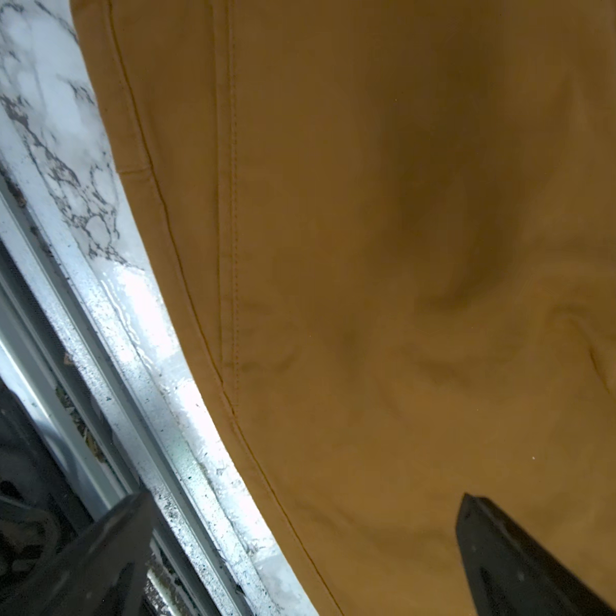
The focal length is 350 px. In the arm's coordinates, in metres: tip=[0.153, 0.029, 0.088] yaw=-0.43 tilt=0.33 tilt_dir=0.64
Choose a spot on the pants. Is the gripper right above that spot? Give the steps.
Pants: pixel (446, 268)
Where the gripper would land: (278, 395)
Error right in the picture ≈ 0.076 m
Error up in the picture ≈ 0.057 m
Picture right, in the arm's axes = (cos(yaw), sin(yaw)) = (cos(-0.43), sin(-0.43)) = (0.909, -0.417)
Picture up, in the arm's axes = (-sin(yaw), cos(yaw)) = (0.417, 0.909)
Move = error right * picture right + error up * picture up = 0.076 * (0.909, -0.417) + 0.057 * (0.417, 0.909) = (0.093, 0.020) m
Goal = tip + move = (0.153, 0.029) + (0.093, 0.020) = (0.246, 0.049) m
Distance to move = sqrt(0.093^2 + 0.020^2) = 0.095 m
Lined up (within 0.02 m)? 0.095 >= 0.02, so no
